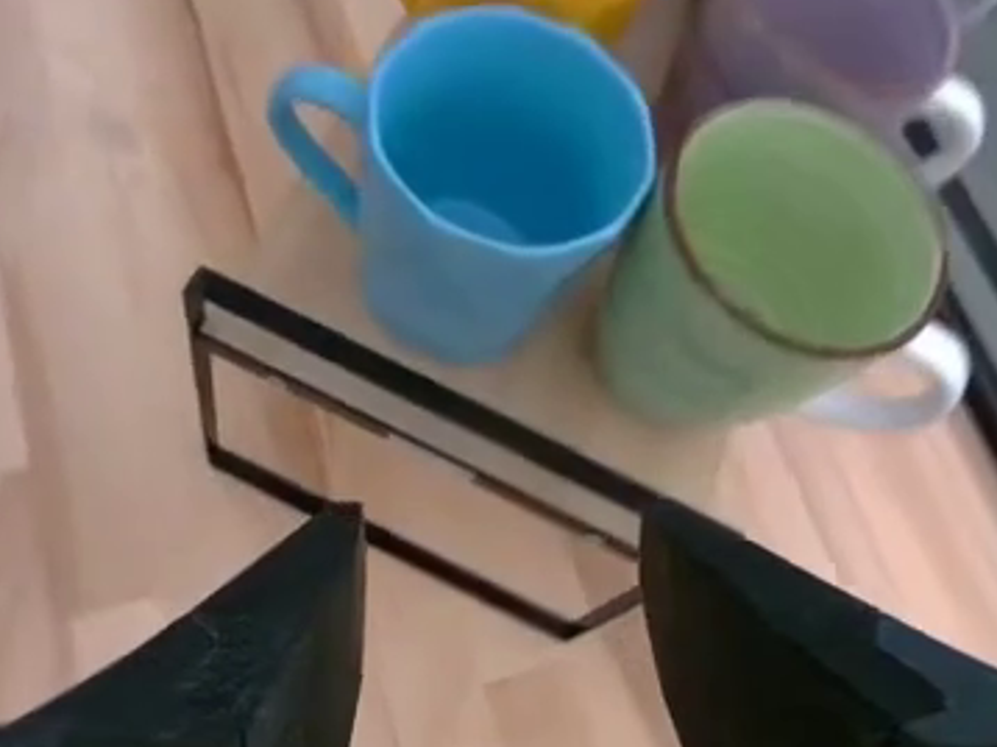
Q: From the camera's view, which of left or right makes the statement 'the green mug seen at (778,249) lies to the ___ of the blue mug seen at (477,137)' untrue?
A: Left
Q: Moving the green mug seen at (778,249) which way, left or right, would make it more off-centre in the picture?
A: Right
